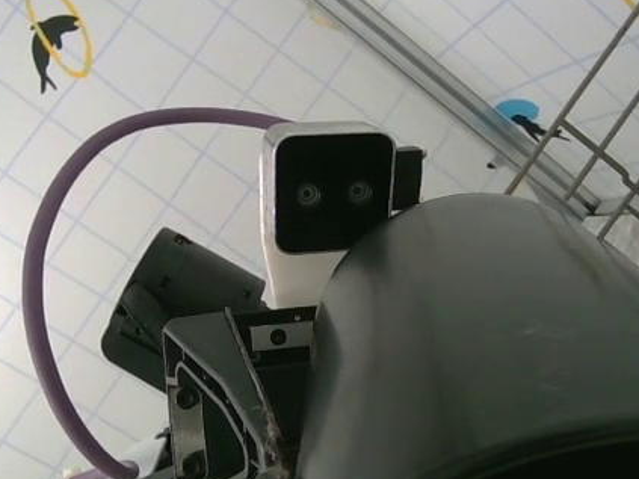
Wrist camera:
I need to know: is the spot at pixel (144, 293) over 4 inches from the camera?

Yes.

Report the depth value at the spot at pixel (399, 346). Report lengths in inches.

3.2

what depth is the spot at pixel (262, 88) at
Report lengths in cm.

75.4

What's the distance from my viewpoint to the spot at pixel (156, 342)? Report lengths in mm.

270

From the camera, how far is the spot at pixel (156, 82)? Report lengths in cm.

72.7

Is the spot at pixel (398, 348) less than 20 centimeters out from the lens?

Yes.

